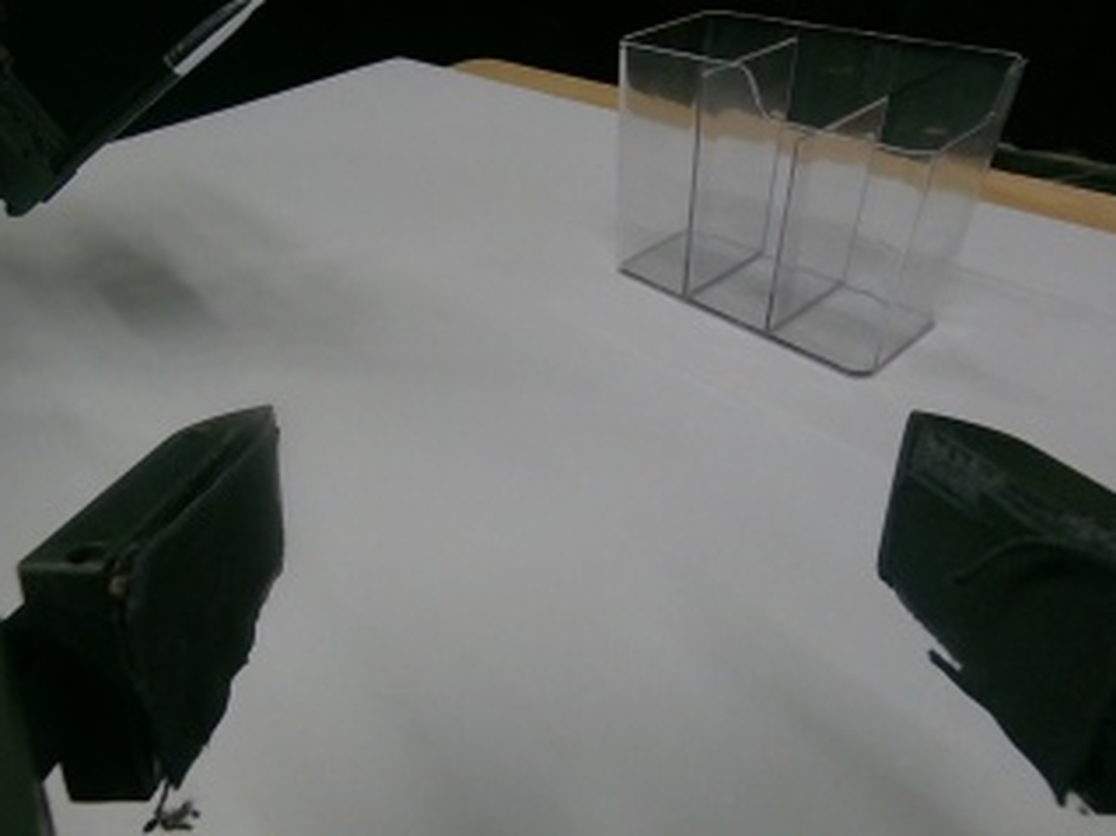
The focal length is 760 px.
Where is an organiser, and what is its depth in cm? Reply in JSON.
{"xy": [809, 131], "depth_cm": 25.1}
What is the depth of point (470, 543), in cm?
23.4
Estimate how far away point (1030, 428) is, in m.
0.255
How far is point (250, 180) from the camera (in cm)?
47.8
